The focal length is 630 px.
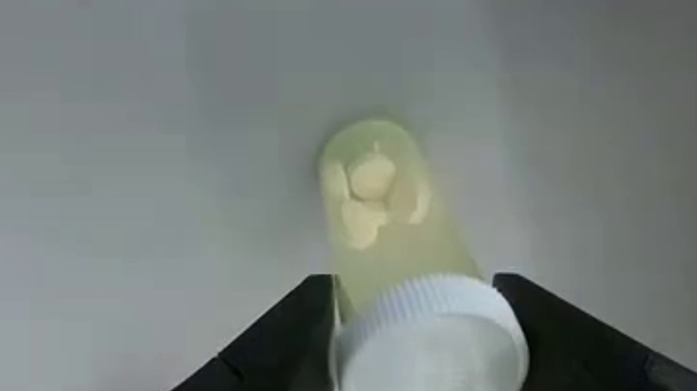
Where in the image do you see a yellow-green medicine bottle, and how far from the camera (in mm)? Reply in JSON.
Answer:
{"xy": [376, 205], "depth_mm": 115}

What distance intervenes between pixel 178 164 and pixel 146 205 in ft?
0.040

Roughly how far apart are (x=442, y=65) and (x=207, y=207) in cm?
5.8

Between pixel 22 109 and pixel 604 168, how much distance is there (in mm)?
124

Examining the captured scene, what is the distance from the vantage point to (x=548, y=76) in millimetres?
132

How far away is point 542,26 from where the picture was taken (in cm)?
12.6

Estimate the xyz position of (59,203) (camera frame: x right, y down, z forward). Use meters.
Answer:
(-0.060, 0.002, 0.133)

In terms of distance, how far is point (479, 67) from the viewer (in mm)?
129

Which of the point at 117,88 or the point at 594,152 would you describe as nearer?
the point at 117,88

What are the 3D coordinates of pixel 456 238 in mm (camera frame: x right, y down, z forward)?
(18, 7, 108)

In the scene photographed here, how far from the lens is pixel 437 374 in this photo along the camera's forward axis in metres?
0.086

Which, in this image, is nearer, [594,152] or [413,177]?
[413,177]

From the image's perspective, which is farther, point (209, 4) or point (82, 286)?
point (82, 286)

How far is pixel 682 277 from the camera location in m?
0.167

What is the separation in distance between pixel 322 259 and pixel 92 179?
0.053 meters

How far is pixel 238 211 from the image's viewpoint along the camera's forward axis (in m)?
0.139

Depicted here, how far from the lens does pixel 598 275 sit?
0.162 m

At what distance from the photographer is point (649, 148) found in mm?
144
